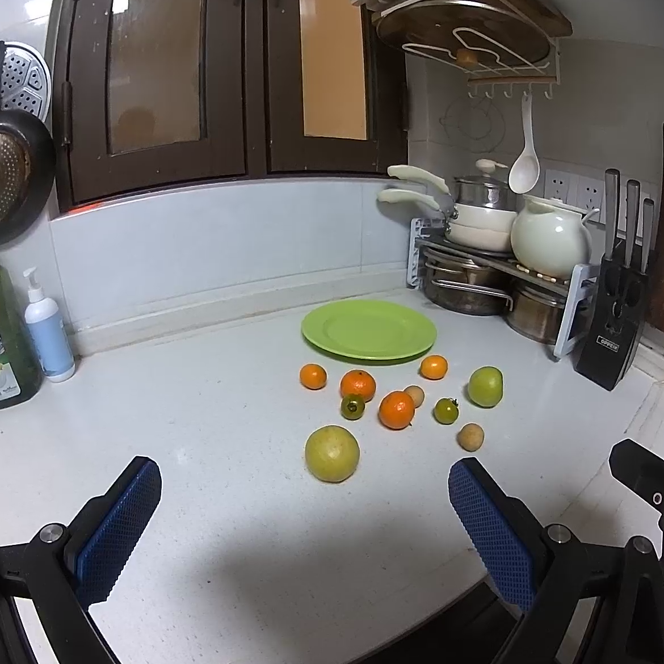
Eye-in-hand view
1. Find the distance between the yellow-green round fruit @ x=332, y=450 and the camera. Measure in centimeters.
29.5
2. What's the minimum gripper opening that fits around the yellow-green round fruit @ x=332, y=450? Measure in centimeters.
4.8
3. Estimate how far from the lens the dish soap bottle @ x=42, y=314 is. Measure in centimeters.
41.1
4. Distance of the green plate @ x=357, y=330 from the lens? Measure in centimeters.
58.4
